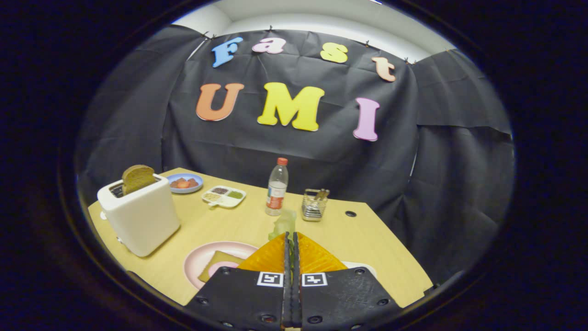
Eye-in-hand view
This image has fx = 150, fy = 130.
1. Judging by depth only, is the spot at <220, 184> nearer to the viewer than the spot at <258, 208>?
no
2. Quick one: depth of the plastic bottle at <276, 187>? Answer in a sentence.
The depth is 488 mm.
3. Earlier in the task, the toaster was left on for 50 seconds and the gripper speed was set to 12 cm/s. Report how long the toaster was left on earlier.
The toaster was left on for 50 seconds.
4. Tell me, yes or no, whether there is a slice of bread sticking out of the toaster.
Yes, a slice of bread is sticking out of the top of the toaster.
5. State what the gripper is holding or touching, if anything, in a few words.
Possibly a pale green, translucent item at its fingertips
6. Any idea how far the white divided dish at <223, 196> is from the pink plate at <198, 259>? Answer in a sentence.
I'd say 363 mm.
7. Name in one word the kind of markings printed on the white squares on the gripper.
Fiducial
